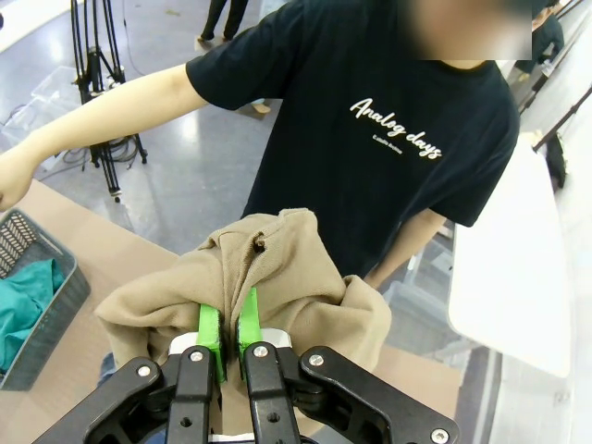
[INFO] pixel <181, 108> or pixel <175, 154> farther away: pixel <175, 154>
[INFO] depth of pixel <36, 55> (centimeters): 207.9
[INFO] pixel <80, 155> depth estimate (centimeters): 173.5
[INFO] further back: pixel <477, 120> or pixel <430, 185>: pixel <430, 185>
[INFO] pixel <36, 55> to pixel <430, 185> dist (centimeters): 336.7
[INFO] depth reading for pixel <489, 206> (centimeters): 104.7
